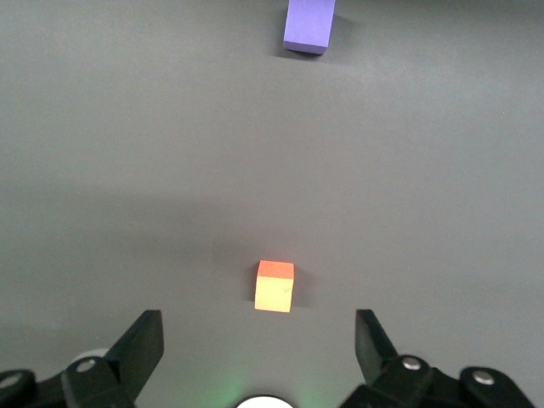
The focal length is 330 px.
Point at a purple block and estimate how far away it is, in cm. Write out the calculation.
Pixel: (308, 25)
Opposite edges: (286, 22), (331, 28)
Size in the image = √((331 − 286)² + (28 − 22)²) = 45 px
Physical size ≈ 6.1 cm
Distance from the camera = focal length × physical size ÷ size in the image = 330 × 6.1 ÷ 45 = 44.7 cm
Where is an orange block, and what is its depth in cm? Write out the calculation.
Pixel: (275, 286)
Opposite edges: (271, 310), (277, 262)
Size in the image = √((277 − 271)² + (310 − 262)²) = 48 px
Physical size ≈ 8.1 cm
Distance from the camera = focal length × physical size ÷ size in the image = 330 × 8.1 ÷ 48 = 55.7 cm
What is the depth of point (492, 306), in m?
0.59
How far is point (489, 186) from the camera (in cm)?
53.9
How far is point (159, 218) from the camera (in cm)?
57.6
